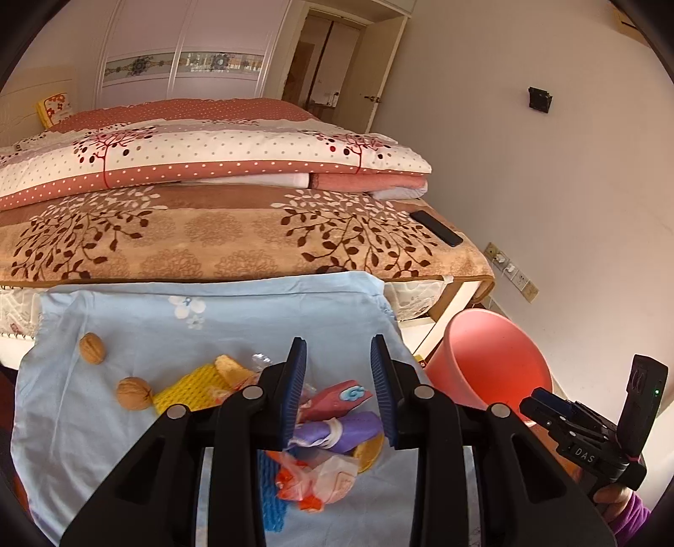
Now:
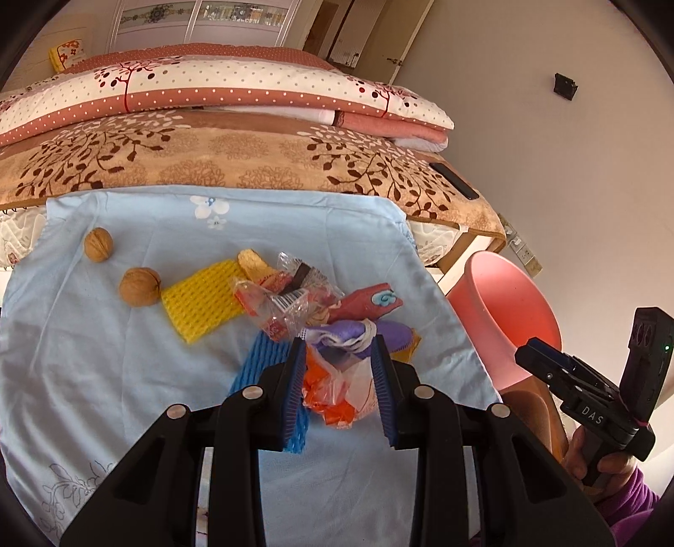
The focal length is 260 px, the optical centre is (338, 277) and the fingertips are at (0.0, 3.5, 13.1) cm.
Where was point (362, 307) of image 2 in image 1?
[331, 404]
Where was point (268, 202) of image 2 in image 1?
[241, 295]
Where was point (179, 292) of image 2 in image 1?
[168, 398]
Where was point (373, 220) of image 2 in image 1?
[348, 299]
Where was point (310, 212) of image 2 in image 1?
[283, 301]
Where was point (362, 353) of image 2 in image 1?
[331, 448]
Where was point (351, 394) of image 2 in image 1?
[317, 489]
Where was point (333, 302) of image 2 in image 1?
[305, 401]
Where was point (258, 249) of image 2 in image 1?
[235, 351]
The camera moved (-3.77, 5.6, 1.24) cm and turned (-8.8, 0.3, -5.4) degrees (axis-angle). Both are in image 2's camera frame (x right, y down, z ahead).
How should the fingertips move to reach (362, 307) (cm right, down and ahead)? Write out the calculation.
Match in image 1: (331, 404)
Lens distortion: too large to triangulate
Estimated depth ≈ 22.2 cm
Right of the camera = (x − centre x) × depth / focal length = (362 − 338) × 22.2 / 260 = 2.0 cm
Down from the camera = (y − centre y) × depth / focal length = (307 − 277) × 22.2 / 260 = 2.6 cm
Offset = (right, down, depth) − fingertips = (2.0, 2.6, 22.2) − (0.0, 3.5, 13.1) = (2.0, -0.9, 9.1) cm
Between the fingers? no
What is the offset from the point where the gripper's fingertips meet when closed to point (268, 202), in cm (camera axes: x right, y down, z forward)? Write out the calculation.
Match in image 1: (241, 295)
Lens distortion: too large to triangulate
Estimated depth ≈ 30.4 cm
Right of the camera ≈ -8.6 cm
Down from the camera ≈ -9.4 cm
Offset = (right, down, depth) − fingertips = (-8.6, -9.4, 30.4) − (0.0, 3.5, 13.1) = (-8.6, -12.9, 17.3) cm
Between the fingers? no
